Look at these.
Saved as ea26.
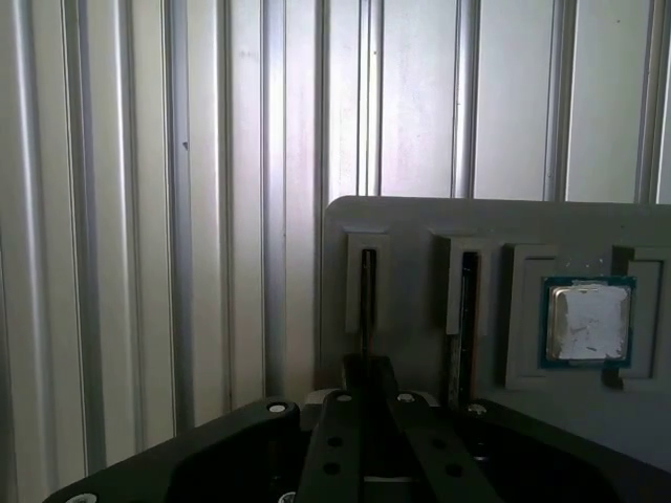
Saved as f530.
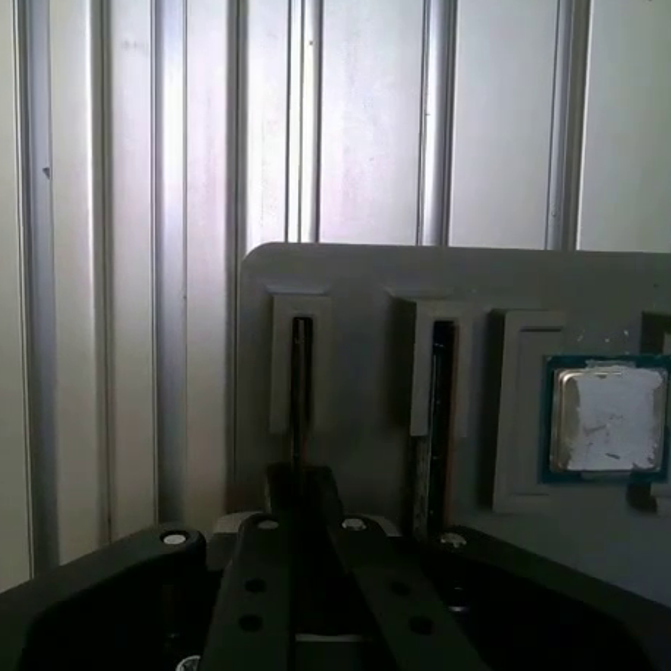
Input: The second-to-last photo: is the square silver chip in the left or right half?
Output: Right.
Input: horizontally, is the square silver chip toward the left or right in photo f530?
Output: Right.
